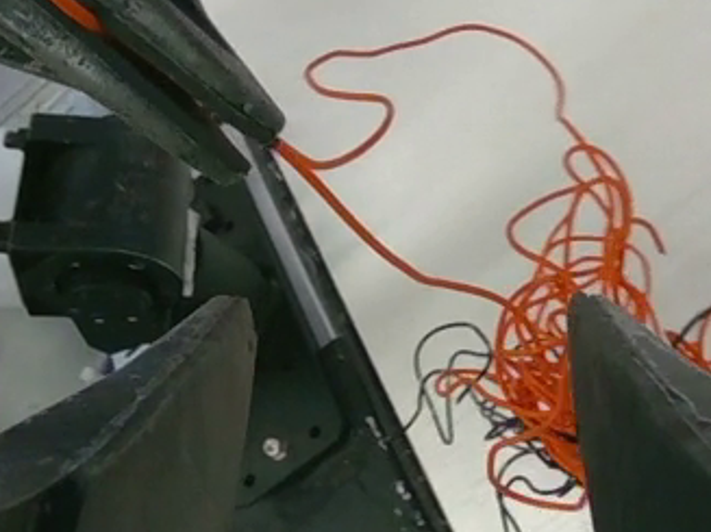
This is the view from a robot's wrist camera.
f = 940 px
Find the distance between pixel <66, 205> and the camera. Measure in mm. Approx. 384 mm
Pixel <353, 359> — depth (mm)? Approx. 458 mm
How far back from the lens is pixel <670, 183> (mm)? Approx. 404 mm
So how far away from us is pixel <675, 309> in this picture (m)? Approx. 0.381 m
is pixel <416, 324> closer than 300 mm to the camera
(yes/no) No
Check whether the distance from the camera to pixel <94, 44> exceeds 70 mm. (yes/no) Yes
